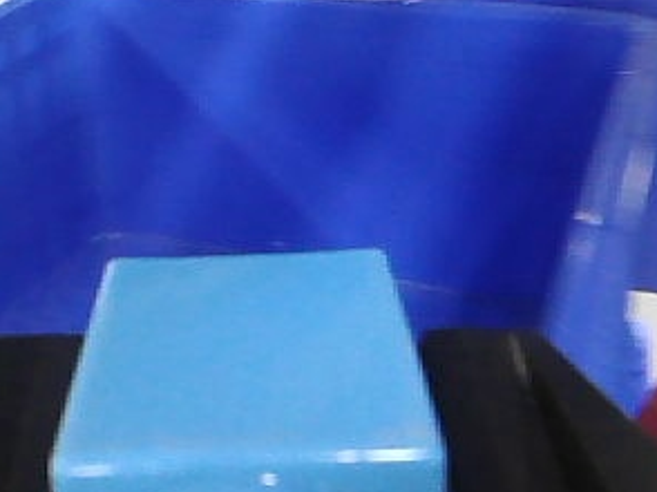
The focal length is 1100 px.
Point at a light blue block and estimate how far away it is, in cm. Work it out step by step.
Location: (246, 455)
Edges: (52, 468), (445, 468)
Span in the image = 445 - 52 = 393 px
Physical span ≈ 3.0 cm
Distance = focal length * physical span / span in the image = 1100 * 3.0 / 393 = 8.4 cm
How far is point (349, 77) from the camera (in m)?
0.557
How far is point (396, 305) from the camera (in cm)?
10.4
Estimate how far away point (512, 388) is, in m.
0.099
